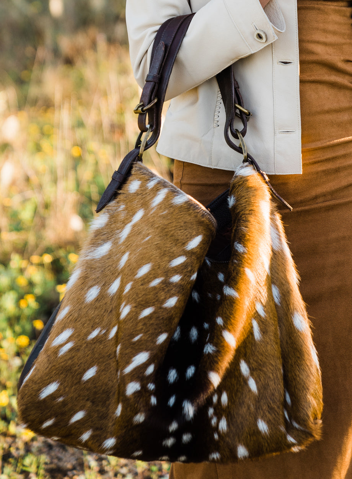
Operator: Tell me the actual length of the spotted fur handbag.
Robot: I'd guess 56.1cm.
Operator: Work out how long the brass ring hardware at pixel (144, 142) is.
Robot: close to 4.8cm
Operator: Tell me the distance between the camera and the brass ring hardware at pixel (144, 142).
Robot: I'd estimate 82.4cm.
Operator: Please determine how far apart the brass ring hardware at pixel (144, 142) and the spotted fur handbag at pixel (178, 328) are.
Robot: The distance is about 25.7cm.
